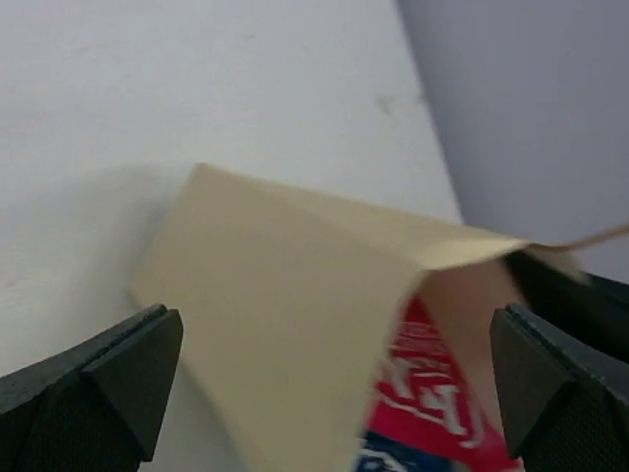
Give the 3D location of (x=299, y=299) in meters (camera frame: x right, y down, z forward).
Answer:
(-0.007, 0.031, 0.277)

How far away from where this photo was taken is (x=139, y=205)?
451mm

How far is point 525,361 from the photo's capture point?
0.386 ft

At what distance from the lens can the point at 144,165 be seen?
0.46 metres

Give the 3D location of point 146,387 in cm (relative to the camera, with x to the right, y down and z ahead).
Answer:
(-3.8, 3.5, 13.1)

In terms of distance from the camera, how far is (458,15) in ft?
2.56

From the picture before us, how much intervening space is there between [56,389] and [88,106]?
39.3cm

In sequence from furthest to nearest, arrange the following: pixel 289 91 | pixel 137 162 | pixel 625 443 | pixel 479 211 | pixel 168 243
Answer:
pixel 479 211 → pixel 289 91 → pixel 137 162 → pixel 168 243 → pixel 625 443

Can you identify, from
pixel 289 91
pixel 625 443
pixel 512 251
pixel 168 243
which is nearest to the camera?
pixel 625 443

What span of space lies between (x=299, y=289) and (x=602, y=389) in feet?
0.66

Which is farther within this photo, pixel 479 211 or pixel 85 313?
pixel 479 211

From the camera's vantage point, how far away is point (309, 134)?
1.966 ft

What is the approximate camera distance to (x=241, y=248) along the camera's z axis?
0.33m

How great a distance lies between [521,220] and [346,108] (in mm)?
297

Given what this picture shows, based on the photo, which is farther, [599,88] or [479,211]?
[479,211]

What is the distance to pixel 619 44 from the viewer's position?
64.5cm

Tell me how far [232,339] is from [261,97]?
0.32 meters

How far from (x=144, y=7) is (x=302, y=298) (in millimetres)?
350

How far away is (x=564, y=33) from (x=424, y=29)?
20.7cm

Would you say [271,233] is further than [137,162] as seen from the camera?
No

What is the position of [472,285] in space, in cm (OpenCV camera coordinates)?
(9.3, 2.9, 32.6)

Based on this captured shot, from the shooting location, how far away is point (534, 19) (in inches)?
27.93

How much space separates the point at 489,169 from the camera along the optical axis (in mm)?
780
